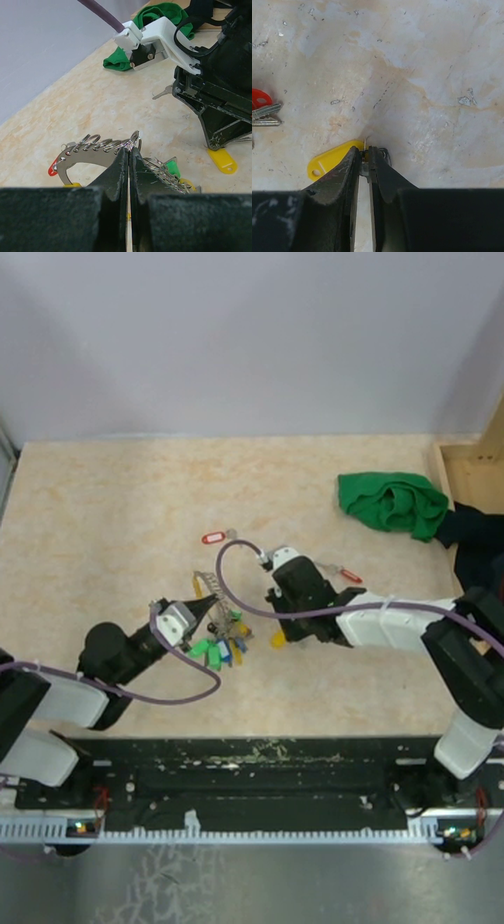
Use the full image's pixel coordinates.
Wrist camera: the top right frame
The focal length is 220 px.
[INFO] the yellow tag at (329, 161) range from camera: 15 cm.
